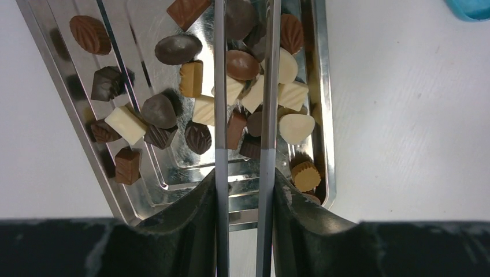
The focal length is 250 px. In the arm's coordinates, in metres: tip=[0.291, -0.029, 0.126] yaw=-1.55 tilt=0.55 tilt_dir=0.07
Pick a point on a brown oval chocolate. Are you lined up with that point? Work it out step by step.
Brown oval chocolate: at (241, 64)
Where the gripper would land: (249, 124)
Error right in the image ≈ -0.006 m
Error up in the image ≈ 0.057 m
Image right, in the arm's axes = (cos(yaw), sin(yaw)) = (cos(-1.55), sin(-1.55)) = (0.021, -1.000)
Image up, in the arm's axes = (-sin(yaw), cos(yaw)) = (1.000, 0.021)
Move = error right × image right + error up × image up = -0.006 × (0.021, -1.000) + 0.057 × (1.000, 0.021) = (0.057, 0.007) m
Target = tip + move = (0.291, -0.029) + (0.057, 0.007) = (0.348, -0.022) m
Distance to move = √(0.057² + 0.007²) = 0.057 m
Lined up (within 0.02 m)? 0.057 ≥ 0.02, so no
